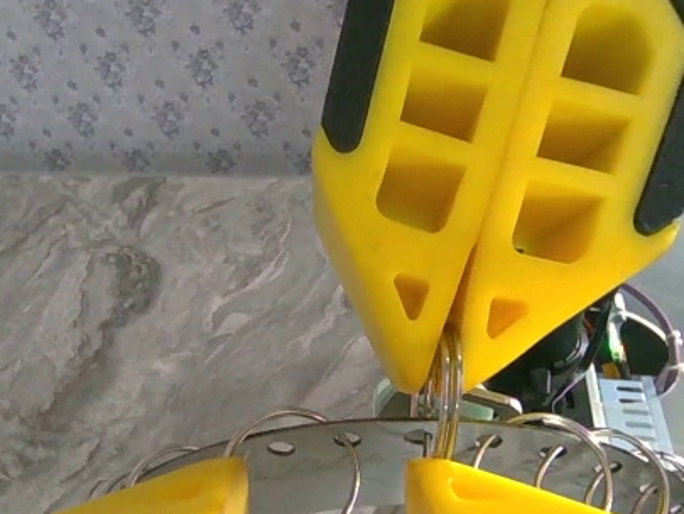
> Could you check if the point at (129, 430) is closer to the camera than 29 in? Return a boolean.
true
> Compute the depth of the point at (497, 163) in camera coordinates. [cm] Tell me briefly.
The depth of the point at (497, 163) is 9.1 cm.
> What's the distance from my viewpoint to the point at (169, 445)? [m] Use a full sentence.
The camera sees the point at (169, 445) at a depth of 0.476 m.
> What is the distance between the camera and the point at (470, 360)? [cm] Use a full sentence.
In this image, the depth of the point at (470, 360) is roughly 9.5 cm.
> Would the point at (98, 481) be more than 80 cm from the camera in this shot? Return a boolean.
false
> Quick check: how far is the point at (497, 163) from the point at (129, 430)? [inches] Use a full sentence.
In the real scene, the point at (497, 163) and the point at (129, 430) are separated by 18.1 in, point to point.
